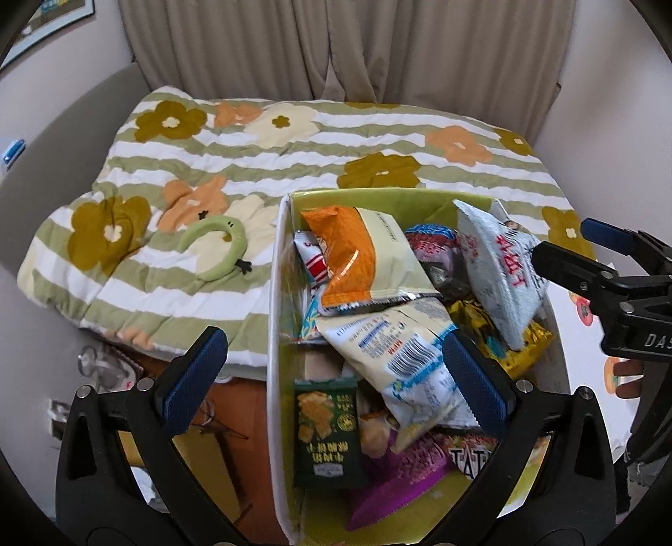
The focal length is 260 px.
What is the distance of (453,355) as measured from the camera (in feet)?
0.335

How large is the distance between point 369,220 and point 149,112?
1027 millimetres

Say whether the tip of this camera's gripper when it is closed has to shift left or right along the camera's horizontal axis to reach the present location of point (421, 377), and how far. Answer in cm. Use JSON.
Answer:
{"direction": "right", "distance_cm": 5.5}

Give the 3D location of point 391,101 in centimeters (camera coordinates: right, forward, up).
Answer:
(25.6, 103.0, 73.8)

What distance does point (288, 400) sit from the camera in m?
0.165

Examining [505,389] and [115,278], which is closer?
[505,389]

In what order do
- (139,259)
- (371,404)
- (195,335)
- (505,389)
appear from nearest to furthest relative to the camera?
(505,389) → (371,404) → (195,335) → (139,259)

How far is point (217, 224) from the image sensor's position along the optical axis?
58.6 centimetres

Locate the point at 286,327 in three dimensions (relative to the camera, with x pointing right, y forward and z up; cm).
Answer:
(-3.8, 18.9, -5.1)

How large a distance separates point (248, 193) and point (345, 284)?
57.4cm

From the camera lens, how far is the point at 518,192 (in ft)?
2.386

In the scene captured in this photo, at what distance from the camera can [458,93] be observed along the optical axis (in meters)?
0.950

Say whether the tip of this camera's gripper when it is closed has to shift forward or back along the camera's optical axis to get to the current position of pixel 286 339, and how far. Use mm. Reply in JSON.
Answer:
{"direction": "forward", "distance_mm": 55}

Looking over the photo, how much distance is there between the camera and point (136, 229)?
54.1 cm

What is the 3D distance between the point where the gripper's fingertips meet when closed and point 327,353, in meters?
0.147

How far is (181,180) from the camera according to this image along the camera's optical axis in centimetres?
65.4

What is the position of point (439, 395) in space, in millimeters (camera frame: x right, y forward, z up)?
(66, 138, -86)

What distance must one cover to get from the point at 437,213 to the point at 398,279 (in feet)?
0.396

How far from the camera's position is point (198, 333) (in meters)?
0.448

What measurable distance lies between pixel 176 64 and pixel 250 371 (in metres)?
1.298

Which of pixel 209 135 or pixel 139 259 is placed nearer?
pixel 139 259

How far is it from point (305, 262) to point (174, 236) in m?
0.507

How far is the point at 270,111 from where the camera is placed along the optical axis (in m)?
0.878

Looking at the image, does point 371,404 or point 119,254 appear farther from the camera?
point 119,254

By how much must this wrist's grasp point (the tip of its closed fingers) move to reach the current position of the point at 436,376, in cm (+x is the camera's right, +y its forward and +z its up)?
(6.3, 1.3, -3.9)

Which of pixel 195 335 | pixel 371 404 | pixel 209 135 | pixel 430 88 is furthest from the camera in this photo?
pixel 430 88

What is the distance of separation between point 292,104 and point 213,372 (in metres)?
1.064
